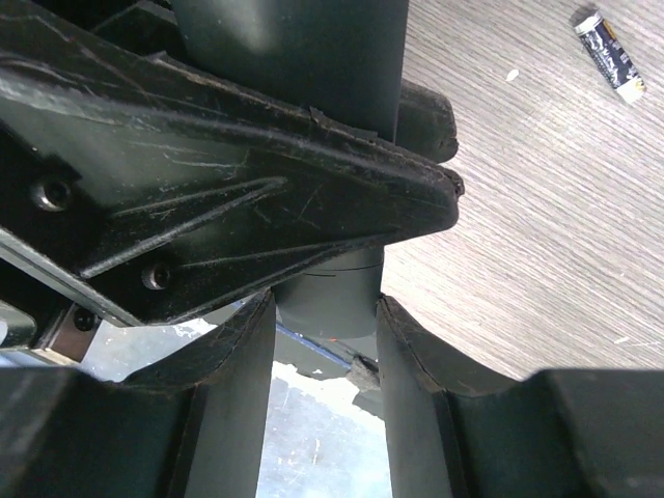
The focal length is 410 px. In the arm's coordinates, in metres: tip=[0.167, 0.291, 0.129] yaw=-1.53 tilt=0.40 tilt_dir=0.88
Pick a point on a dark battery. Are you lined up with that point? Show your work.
Dark battery: at (593, 30)
Spot straight below the gripper: (325, 297)
Error right in the picture ≈ 0.081 m
Error up in the picture ≈ 0.080 m
Picture right, in the arm's axes = (cos(yaw), sin(yaw)) = (cos(-1.53), sin(-1.53)) = (0.041, -0.999)
Picture up, in the arm's axes = (-sin(yaw), cos(yaw)) = (0.999, 0.041)
Move = error right × picture right + error up × picture up = 0.081 × (0.041, -0.999) + 0.080 × (0.999, 0.041) = (0.083, -0.078) m
Target = tip + move = (0.167, 0.291) + (0.083, -0.078) = (0.250, 0.213) m
Distance to move = √(0.083² + (-0.078)²) = 0.114 m
Lined up (within 0.02 m)? 0.114 ≥ 0.02, so no
